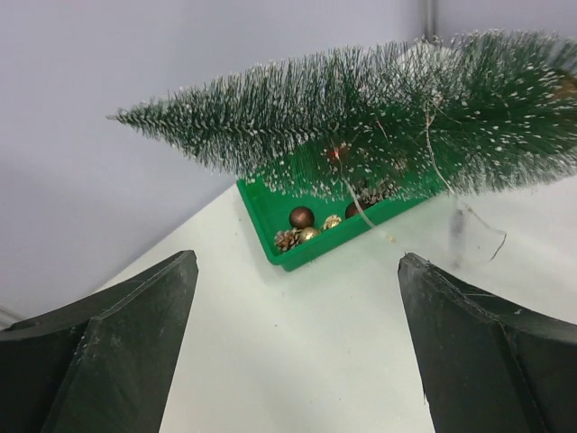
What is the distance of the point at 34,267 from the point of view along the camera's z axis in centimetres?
66.0

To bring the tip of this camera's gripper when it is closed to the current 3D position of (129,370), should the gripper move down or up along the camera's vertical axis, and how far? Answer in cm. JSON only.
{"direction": "down", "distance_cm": 2.1}

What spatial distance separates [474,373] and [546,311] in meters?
0.491

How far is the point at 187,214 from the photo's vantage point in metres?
0.806

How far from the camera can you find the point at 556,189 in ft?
1.871

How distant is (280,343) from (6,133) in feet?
1.756

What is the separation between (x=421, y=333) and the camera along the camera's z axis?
4.76 inches

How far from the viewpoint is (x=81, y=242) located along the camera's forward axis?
69.0 cm

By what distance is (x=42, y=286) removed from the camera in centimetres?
68.7

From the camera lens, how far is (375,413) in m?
0.455

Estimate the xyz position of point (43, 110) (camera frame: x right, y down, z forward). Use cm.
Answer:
(-39.5, -16.9, 55.1)

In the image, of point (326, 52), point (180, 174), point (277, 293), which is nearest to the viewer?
point (277, 293)

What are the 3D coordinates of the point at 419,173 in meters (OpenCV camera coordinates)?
(0.084, -0.029, 0.233)

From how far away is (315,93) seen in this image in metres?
0.206

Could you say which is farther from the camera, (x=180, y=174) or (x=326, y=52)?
(x=326, y=52)

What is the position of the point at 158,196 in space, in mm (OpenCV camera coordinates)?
(-284, -44, 741)

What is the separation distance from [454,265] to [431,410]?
18.88 inches

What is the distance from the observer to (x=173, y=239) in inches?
30.55

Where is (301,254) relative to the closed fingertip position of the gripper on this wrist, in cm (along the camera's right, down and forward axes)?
(1.4, 4.5, 45.1)

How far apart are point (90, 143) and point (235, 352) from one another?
0.438 meters

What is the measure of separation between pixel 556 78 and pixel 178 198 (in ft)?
2.295

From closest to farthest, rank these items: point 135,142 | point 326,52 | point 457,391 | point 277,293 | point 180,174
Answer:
point 457,391, point 277,293, point 135,142, point 180,174, point 326,52

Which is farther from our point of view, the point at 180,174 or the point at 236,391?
the point at 180,174

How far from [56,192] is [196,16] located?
39.8cm

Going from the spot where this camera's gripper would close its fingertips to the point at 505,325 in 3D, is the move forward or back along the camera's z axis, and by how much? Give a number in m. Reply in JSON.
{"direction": "back", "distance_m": 0.075}

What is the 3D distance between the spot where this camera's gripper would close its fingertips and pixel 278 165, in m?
0.092

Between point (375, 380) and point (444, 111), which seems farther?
point (375, 380)
